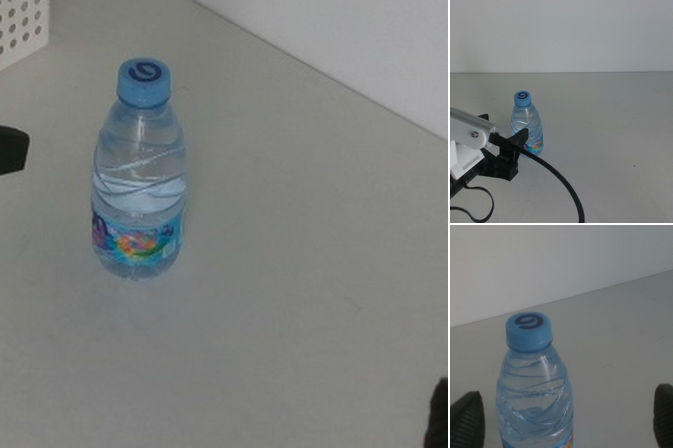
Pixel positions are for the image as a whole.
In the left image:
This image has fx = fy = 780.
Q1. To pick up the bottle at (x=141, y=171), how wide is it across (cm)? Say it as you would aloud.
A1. six centimetres

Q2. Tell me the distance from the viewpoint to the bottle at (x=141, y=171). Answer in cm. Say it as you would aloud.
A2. forty-seven centimetres

